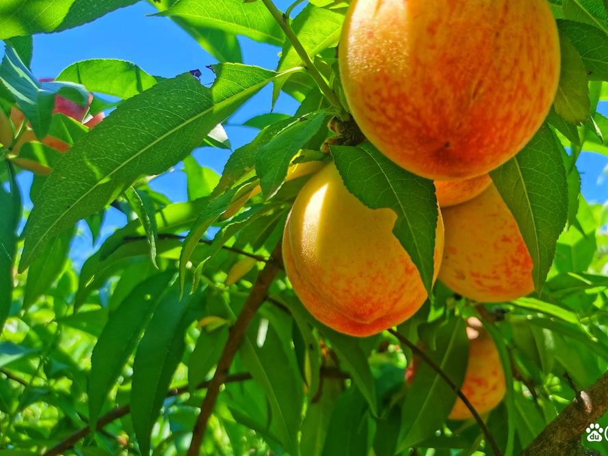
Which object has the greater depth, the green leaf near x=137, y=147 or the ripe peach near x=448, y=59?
The green leaf
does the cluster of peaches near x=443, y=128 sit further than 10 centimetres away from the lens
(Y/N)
Y
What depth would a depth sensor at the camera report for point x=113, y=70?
51.1 centimetres
